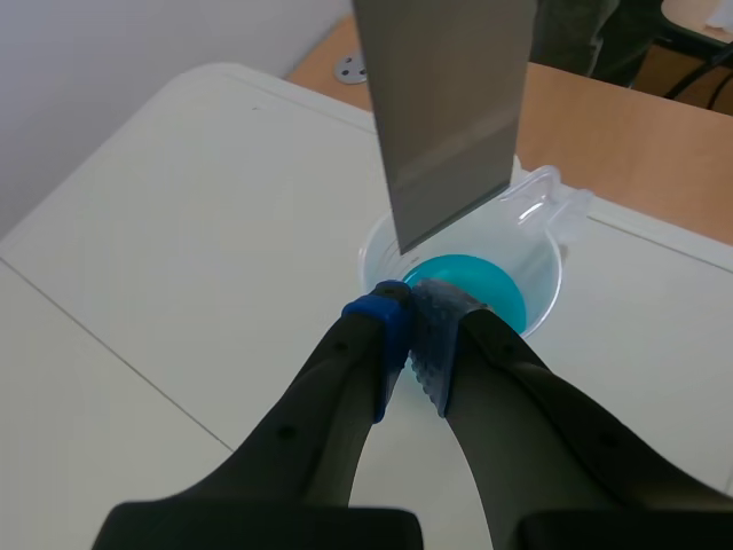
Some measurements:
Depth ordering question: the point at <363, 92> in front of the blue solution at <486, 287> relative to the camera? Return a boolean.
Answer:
false
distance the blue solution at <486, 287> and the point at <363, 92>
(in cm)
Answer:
around 55.8 centimetres
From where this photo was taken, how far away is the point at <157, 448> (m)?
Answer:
around 0.282 metres
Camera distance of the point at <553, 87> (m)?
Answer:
around 0.657 metres
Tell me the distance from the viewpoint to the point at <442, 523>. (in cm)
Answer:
around 23.7 centimetres
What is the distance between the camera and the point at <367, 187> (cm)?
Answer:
around 35.0 centimetres
